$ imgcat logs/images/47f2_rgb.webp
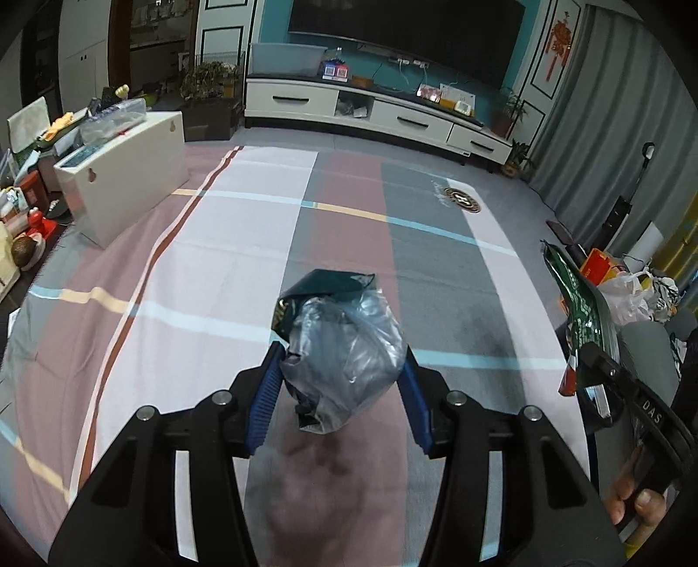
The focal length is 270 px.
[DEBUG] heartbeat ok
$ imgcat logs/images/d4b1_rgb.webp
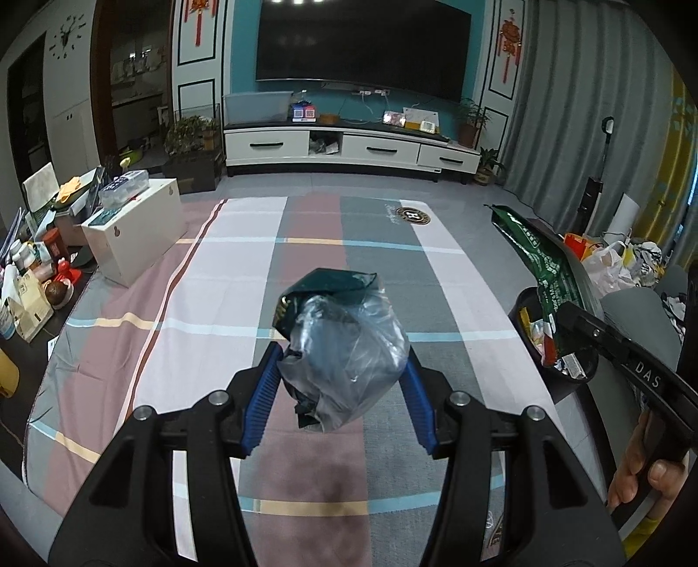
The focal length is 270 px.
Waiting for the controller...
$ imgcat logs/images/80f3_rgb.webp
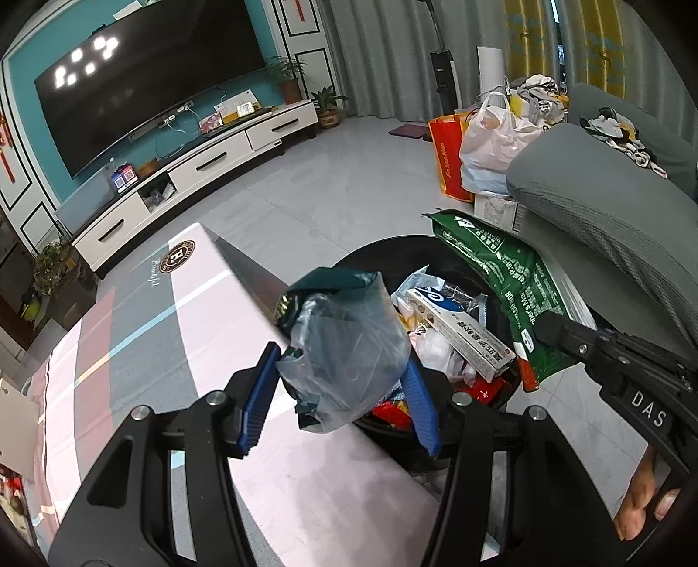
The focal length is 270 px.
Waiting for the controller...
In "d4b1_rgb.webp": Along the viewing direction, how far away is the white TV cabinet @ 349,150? 180.2 cm.
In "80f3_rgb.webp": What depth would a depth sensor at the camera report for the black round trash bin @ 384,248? 31.4 cm.
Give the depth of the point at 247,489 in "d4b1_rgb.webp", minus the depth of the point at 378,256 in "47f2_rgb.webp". -13.7 cm.
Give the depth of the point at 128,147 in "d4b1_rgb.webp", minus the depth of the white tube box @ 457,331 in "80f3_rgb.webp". 191.5 cm.
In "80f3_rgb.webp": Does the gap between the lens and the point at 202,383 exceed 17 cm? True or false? True.
